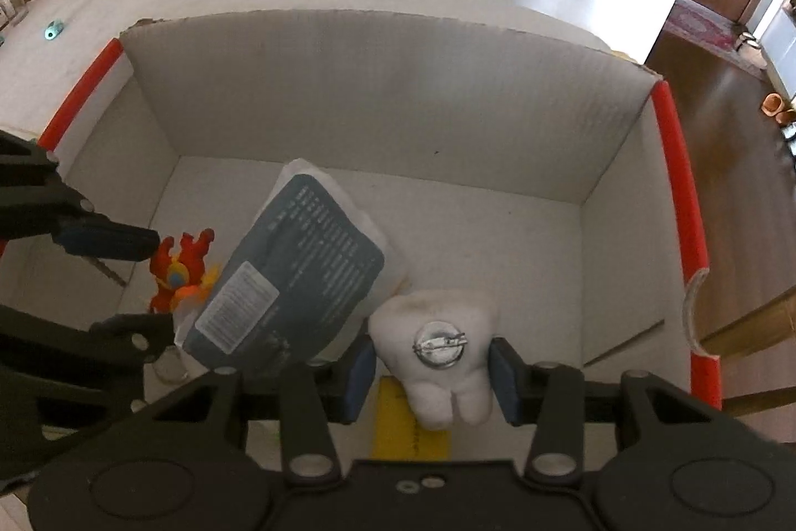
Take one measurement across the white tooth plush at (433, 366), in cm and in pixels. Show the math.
Physical size ≈ 5.0 cm
Opposite edges: (433, 290), (433, 429)
Size in pixels = 429 - 290 = 139 px
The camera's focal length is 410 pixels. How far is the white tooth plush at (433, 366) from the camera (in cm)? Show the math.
Distance = focal length · physical size / size in pixels = 410 · 5.0 / 139 = 14.7 cm
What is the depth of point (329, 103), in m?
0.198
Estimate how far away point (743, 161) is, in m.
1.341
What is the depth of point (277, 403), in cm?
8.5
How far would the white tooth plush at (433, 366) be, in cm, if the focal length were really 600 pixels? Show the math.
Distance = focal length · physical size / size in pixels = 600 · 5.0 / 139 = 21.6 cm
